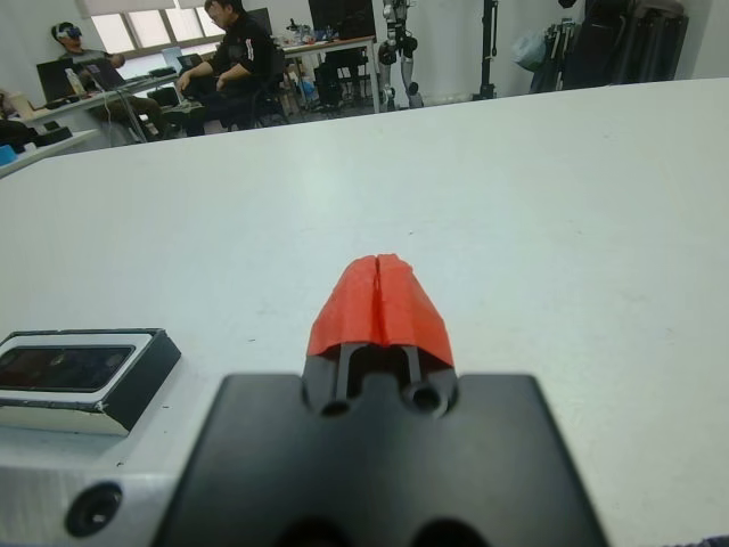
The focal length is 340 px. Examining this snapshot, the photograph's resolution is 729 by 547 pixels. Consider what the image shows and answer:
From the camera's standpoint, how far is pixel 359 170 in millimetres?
386

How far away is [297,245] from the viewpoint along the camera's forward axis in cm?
26.7

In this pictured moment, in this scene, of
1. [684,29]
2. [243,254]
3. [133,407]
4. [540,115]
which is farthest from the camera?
[684,29]

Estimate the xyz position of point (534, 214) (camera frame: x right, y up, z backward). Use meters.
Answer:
(0.119, 0.060, -0.254)

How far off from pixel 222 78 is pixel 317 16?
107.3 centimetres

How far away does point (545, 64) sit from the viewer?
2.247 metres

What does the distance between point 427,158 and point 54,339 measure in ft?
1.182

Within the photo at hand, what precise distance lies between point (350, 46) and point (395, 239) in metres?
2.844

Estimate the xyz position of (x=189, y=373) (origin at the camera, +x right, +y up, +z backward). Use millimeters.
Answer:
(-96, -40, -175)

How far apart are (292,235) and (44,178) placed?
2.048 ft

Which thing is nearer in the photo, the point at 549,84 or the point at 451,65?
the point at 549,84

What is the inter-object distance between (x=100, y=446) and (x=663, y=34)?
108.17 inches

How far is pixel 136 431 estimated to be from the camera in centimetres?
15.2

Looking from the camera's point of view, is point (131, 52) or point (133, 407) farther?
point (131, 52)

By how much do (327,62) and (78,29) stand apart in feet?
6.050

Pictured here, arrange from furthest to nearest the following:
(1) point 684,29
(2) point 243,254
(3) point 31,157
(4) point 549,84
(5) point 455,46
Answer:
(5) point 455,46
(4) point 549,84
(1) point 684,29
(3) point 31,157
(2) point 243,254

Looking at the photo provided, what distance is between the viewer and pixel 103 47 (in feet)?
8.739

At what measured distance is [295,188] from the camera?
1.208 feet

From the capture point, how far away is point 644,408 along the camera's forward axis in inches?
5.01

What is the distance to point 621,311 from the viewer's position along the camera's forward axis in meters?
0.167

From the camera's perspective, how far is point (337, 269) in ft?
0.763

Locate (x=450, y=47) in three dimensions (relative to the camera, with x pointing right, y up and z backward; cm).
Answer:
(58.1, 192.6, -262.8)

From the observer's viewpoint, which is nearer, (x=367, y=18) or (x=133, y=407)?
(x=133, y=407)
